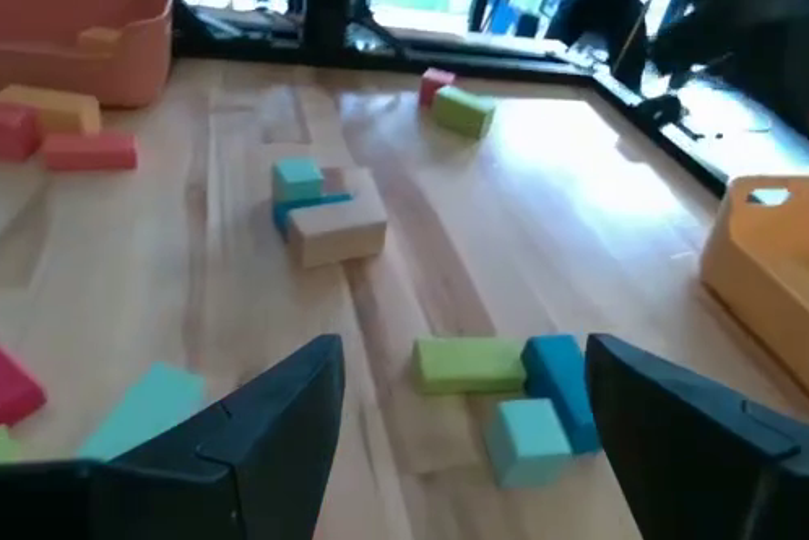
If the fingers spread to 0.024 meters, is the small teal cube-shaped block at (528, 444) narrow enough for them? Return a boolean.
false

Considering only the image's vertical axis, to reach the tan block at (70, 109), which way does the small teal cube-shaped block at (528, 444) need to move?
up

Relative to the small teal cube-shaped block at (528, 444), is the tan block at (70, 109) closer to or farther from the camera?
farther

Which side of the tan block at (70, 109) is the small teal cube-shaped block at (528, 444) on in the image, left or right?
right

